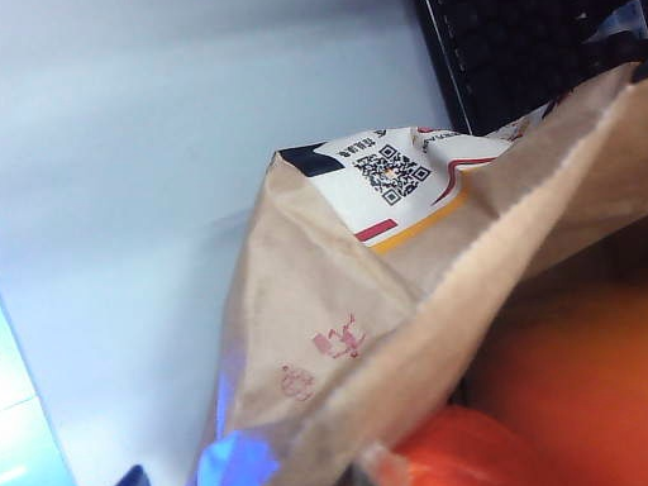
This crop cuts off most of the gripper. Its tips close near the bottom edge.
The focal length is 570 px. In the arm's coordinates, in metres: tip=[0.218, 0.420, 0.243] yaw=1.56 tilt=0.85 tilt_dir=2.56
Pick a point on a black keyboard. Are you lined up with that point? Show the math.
Black keyboard: at (523, 33)
Going straight down, the gripper lands at: (55, 370)
Error right in the image ≈ 0.287 m
Error up in the image ≈ 0.233 m
Image right, in the arm's axes = (cos(yaw), sin(yaw)) = (cos(1.56), sin(1.56)) = (0.011, 1.000)
Image up, in the arm's axes = (-sin(yaw), cos(yaw)) = (-1.000, 0.011)
Move = error right * image right + error up * image up = 0.287 * (0.011, 1.000) + 0.233 * (-1.000, 0.011) = (-0.230, 0.290) m
New position = tip + move = (0.218, 0.420) + (-0.230, 0.290) = (-0.012, 0.710) m
Distance to move = sqrt((-0.230)^2 + 0.290^2) = 0.370 m
Lined up (within 0.02 m)? 0.370 >= 0.02, so no
